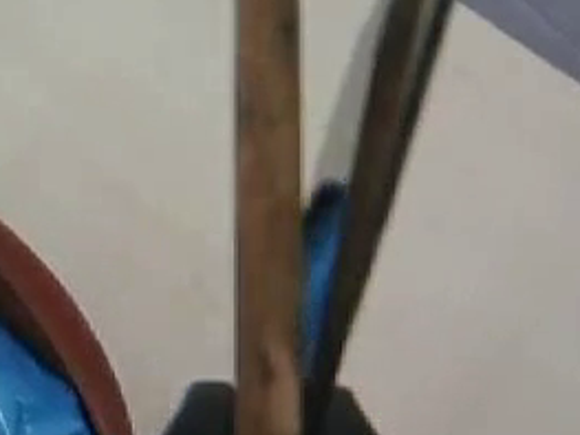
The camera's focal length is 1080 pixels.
> hey which is further back, pixel x=576, y=102 or pixel x=43, y=270
Answer in a sentence.
Of pixel x=576, y=102 and pixel x=43, y=270, the one with the larger depth is pixel x=576, y=102.
> What's the distance between pixel x=43, y=270 and pixel x=576, y=102 (centimeters)? Answer in a sentence.
Between pixel x=43, y=270 and pixel x=576, y=102, the distance is 33.3 centimeters.
> Please give distance of pixel x=210, y=173 from pixel x=312, y=115. Give it in centimeters. Answer in a sentence.
The Euclidean distance from pixel x=210, y=173 to pixel x=312, y=115 measures 5.9 centimeters.
> So is pixel x=210, y=173 further from the camera than 20 centimeters, would you say? (Y/N)
Y
> If you stretched a string from pixel x=73, y=100 straight to pixel x=157, y=43, how long would it be (centimeters)? Answer in a sentence.
Pixel x=157, y=43 lies at a distance from pixel x=73, y=100 of about 5.0 centimeters.
